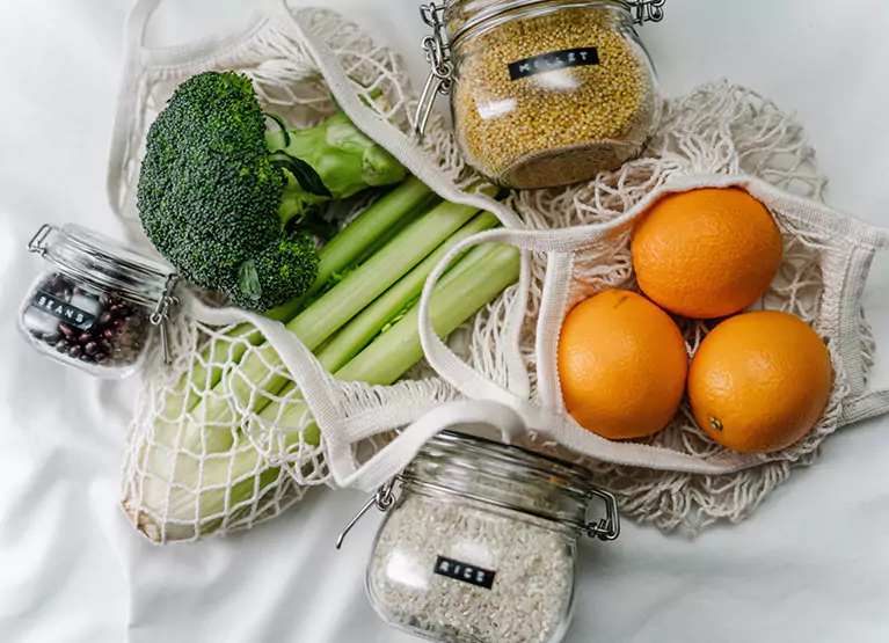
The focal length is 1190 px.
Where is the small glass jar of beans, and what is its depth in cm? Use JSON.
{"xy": [95, 301], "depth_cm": 65.1}
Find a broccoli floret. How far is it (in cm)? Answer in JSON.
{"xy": [246, 188], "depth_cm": 62.0}
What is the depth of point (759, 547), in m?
0.65
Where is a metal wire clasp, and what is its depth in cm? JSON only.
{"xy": [165, 316], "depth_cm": 66.6}
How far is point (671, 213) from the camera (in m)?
0.61
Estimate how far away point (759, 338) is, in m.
0.60
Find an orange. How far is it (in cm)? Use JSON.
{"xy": [706, 251], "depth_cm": 59.8}
